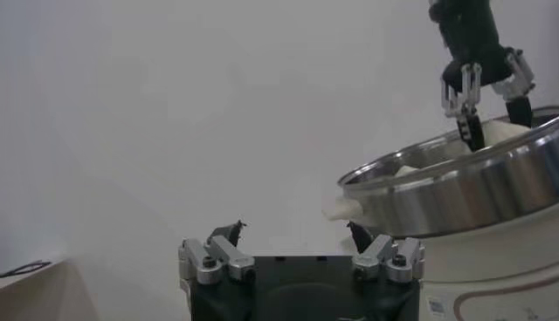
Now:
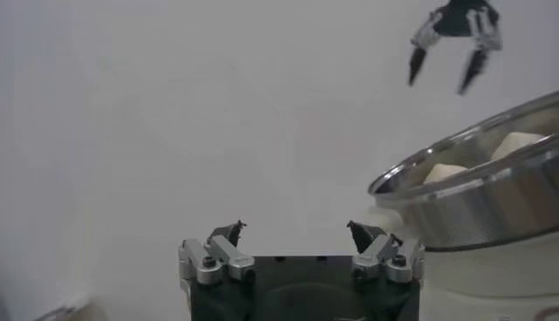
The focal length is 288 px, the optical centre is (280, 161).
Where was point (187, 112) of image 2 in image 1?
[181, 89]
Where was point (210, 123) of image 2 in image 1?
[202, 102]
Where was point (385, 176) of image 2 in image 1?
[356, 172]
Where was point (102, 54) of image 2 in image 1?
[103, 20]
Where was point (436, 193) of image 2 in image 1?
[394, 187]
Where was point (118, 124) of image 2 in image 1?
[111, 91]
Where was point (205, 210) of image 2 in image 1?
[188, 185]
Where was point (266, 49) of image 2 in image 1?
[265, 37]
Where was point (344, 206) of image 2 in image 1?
[320, 197]
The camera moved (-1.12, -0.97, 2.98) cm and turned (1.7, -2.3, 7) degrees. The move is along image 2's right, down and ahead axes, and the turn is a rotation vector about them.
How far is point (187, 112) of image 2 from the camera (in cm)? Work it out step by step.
In image 1: (181, 89)
Lens distortion: small
With the camera's turn undone = (181, 89) rotated by (-1.7, 2.3, -7) degrees = (187, 111)
Shift in y = 111 − 112 = -1 px, too small to triangulate
Depth ≈ 63.6 cm
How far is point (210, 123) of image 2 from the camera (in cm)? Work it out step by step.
In image 1: (202, 102)
Lens distortion: small
With the camera's turn undone = (202, 102) rotated by (-1.7, 2.3, -7) degrees = (209, 120)
Shift in y = 120 − 123 = -3 px, too small to triangulate
Depth ≈ 64.0 cm
